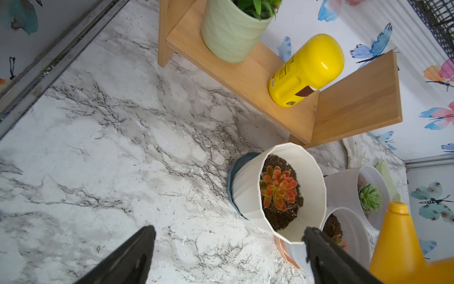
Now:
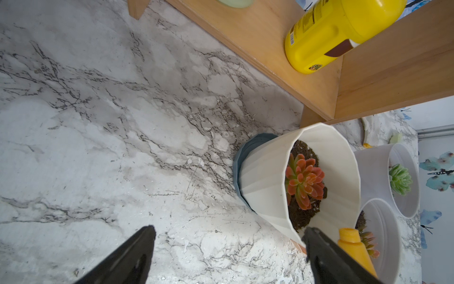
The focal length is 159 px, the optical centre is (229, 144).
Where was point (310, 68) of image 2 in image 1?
[287, 103]
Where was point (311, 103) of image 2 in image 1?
[290, 129]
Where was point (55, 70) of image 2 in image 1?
[104, 99]
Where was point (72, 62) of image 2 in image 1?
[116, 94]
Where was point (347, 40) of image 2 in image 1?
[308, 86]
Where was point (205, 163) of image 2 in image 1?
[204, 173]
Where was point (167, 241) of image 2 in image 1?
[169, 233]
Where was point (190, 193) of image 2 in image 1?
[190, 196]
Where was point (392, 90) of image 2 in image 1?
[349, 122]
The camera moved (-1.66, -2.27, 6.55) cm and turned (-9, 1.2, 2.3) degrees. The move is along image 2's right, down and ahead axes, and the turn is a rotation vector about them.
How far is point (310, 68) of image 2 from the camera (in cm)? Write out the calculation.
Same point in image 1: (287, 103)
Lens distortion: small
With the camera's turn undone = (287, 103) rotated by (9, -1.2, -2.3) degrees = (284, 73)
Shift in x = 284 - 310 = -26 px
Pixels from centre = 284 - 229 = 55 px
Depth = (focal length * move right - pixels from centre * move ahead) / shift = (159 * (-1.66) - 55 * 6.55) / (-26) = (-263.94 - 360.25) / (-26) = -624.19 / (-26) = 24.0 cm
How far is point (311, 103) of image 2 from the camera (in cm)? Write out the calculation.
Same point in image 1: (290, 129)
Lens distortion: small
With the camera's turn undone = (290, 129) rotated by (9, -1.2, -2.3) degrees = (287, 101)
Shift in x = 287 - 311 = -24 px
Pixels from centre = 287 - 229 = 58 px
Depth = (focal length * move right - pixels from centre * move ahead) / shift = (159 * (-1.66) - 58 * 6.55) / (-24) = (-263.94 - 379.9) / (-24) = -643.84 / (-24) = 26.8 cm
